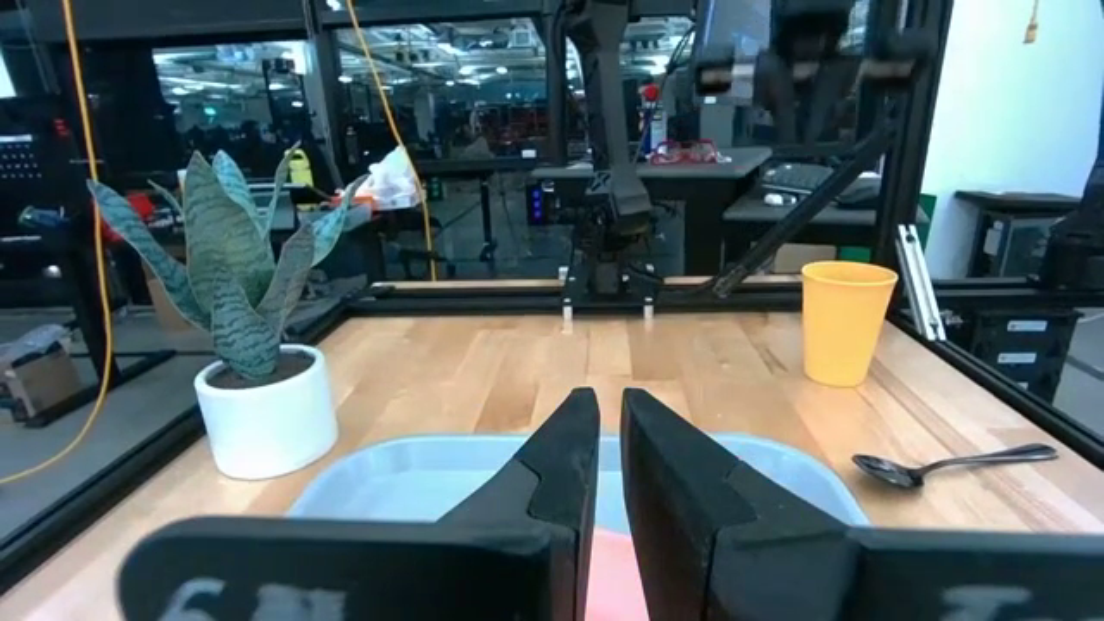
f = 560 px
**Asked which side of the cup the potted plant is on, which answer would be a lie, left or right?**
Right.

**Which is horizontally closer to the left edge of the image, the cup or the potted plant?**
The potted plant.

